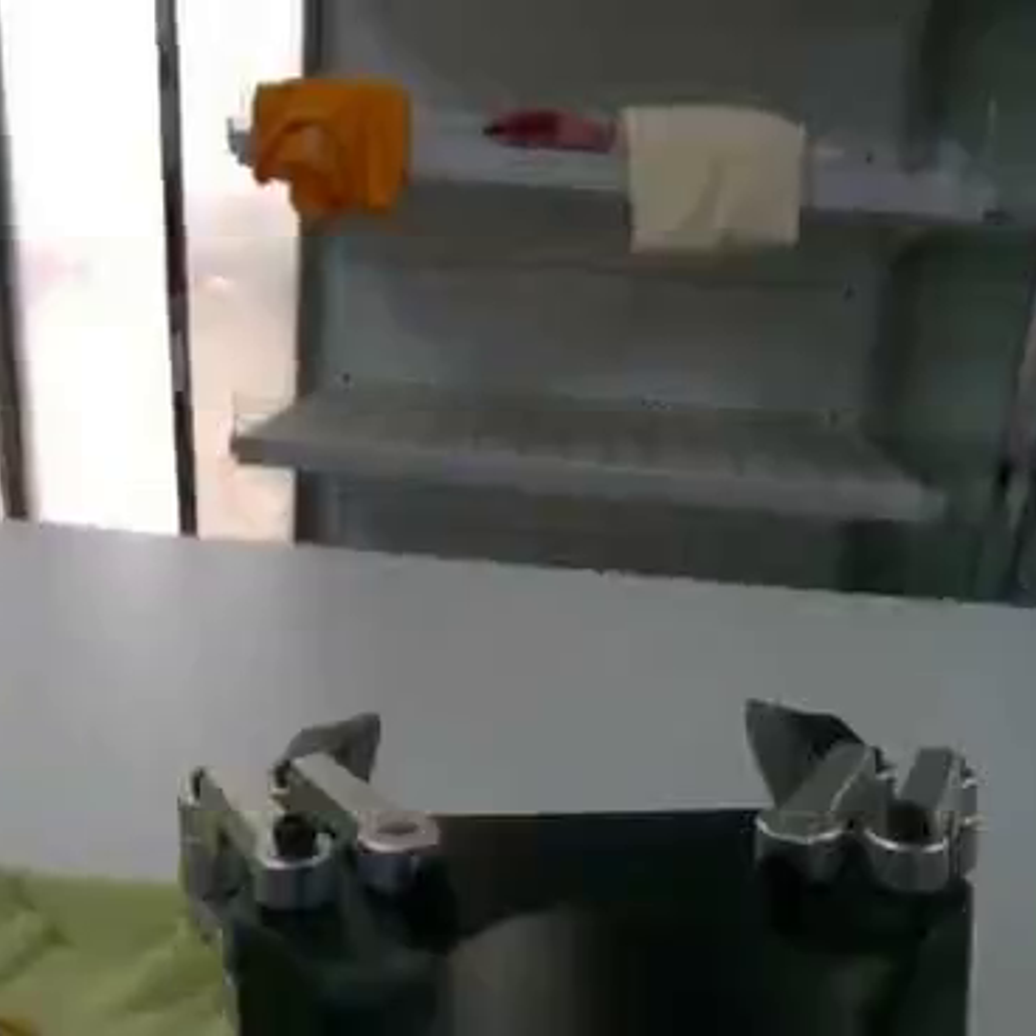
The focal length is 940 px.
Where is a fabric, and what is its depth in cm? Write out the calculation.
Pixel: (716, 159)
Opposite edges: (629, 180), (800, 180)
Span in the image = 800 − 629 = 171 px
Physical span ≈ 19.5 cm
Depth = focal length × physical span ÷ span in the image = 940 × 19.5 ÷ 171 = 107.2 cm
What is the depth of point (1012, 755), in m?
0.445
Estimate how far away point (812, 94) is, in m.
1.380
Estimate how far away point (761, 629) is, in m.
0.566
